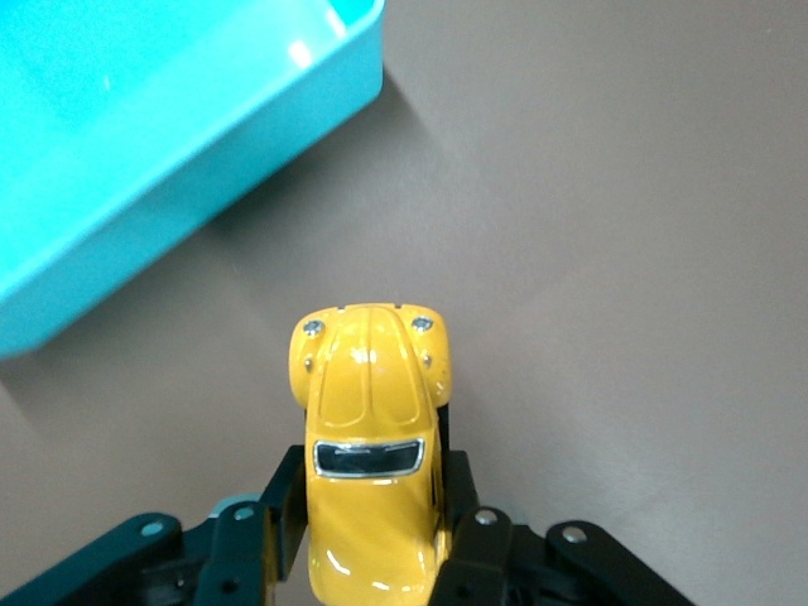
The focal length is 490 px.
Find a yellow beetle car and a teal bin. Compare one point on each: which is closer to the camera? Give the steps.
Yellow beetle car: pixel (369, 365), depth ≈ 13.5 cm
Teal bin: pixel (147, 110), depth ≈ 31.5 cm
Comparison: 13.5 < 31.5
Closer to the camera: yellow beetle car
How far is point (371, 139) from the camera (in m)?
0.309
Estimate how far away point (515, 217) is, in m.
0.307
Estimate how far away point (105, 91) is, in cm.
31.6
